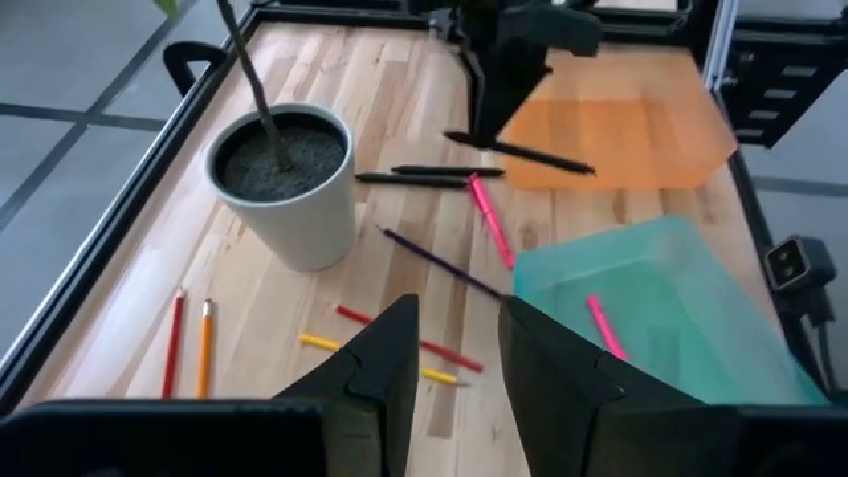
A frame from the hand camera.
**What left-right shift would put the TCP in line with the pink pen located at [478, 192]? Tell me briefly.**
51 mm to the right or so.

**Give me the fingertip distance to the translucent teal plastic tray located at [698, 338]. Tell me briefly.**
About 415 mm from the translucent teal plastic tray located at [698, 338].

**How far do I need to slide sideways to line up with the white pot located at [305, 225]? Tell me briefly.**
Estimate: 122 mm to the left.

**How much reach is still needed along the approach axis to get level with the pink pen located at [478, 192]? Tell me briefly.**
Approx. 414 mm.

**Given the gripper's current pointing direction, how far ahead of the fingertips is the white pot located at [305, 225]? Tell me briefly.**
276 mm ahead.

